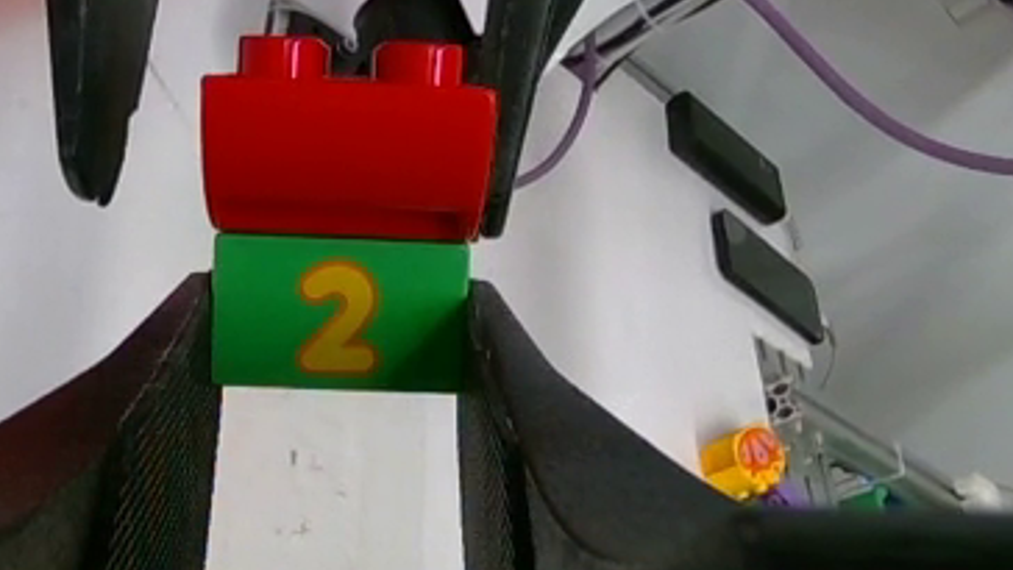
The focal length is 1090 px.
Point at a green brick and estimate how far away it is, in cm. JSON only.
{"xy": [404, 312], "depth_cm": 13.8}
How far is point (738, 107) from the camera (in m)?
1.140
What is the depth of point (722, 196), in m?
1.008
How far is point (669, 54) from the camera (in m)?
1.048
